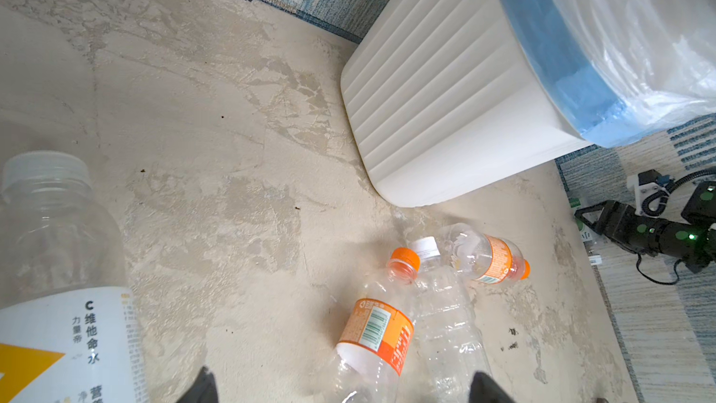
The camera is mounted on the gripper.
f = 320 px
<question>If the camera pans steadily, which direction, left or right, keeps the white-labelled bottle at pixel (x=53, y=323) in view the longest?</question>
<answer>left</answer>
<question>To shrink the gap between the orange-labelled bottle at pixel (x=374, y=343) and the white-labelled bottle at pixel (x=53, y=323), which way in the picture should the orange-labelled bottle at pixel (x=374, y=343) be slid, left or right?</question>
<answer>left</answer>
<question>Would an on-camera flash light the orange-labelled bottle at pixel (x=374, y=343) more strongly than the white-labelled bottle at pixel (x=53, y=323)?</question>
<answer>no</answer>
